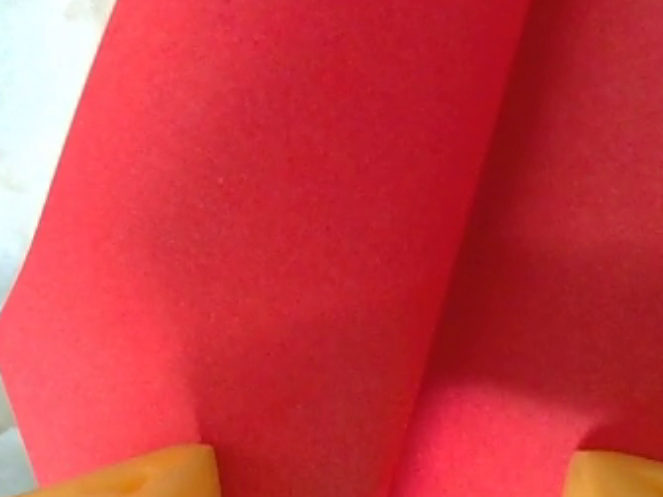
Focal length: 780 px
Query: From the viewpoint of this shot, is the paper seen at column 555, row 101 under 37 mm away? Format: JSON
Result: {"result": false}
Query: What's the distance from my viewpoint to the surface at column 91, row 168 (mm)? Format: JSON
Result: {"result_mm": 109}
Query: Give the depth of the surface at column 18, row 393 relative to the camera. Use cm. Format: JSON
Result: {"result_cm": 12.8}
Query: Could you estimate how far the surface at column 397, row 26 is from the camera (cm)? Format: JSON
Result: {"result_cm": 8.2}
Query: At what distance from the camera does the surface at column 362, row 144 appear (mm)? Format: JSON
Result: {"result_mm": 88}
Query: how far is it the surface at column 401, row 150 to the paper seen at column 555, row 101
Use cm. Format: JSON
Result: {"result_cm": 1.8}
